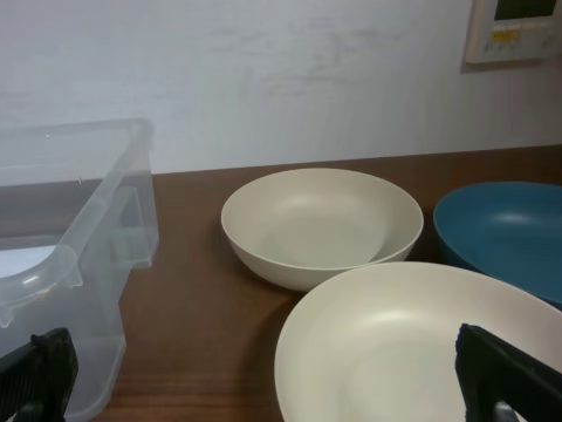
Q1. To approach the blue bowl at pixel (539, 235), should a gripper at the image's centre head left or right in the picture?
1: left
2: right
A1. 2

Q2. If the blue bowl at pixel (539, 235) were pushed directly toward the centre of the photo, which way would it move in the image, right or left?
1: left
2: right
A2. 1

